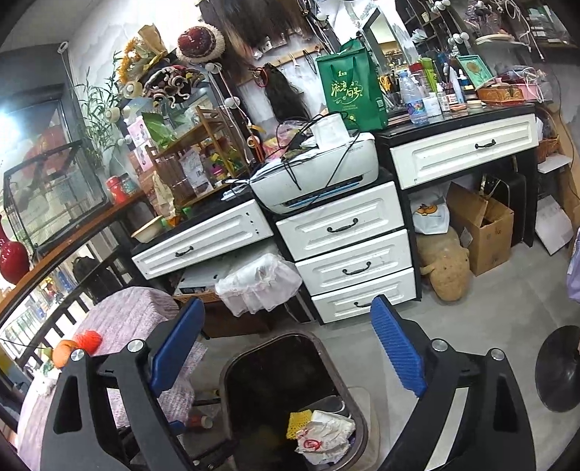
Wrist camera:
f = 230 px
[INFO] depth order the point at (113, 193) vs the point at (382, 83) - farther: the point at (113, 193)
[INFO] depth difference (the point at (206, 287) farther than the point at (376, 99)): 40.0 cm
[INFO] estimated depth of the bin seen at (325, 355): 35.1 cm
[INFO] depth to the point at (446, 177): 66.1 cm
